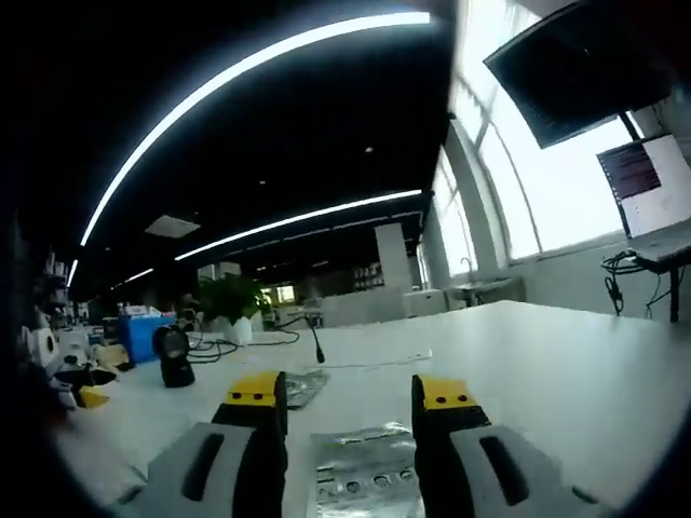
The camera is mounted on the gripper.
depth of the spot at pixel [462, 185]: 243.8 cm
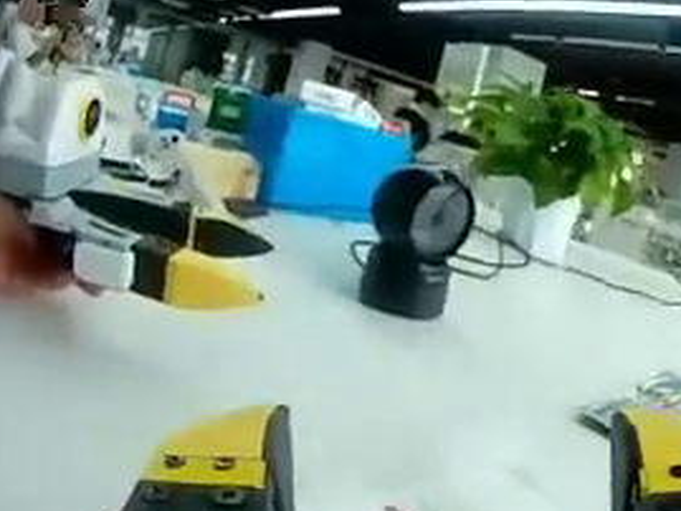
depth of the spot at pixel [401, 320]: 46.6 cm
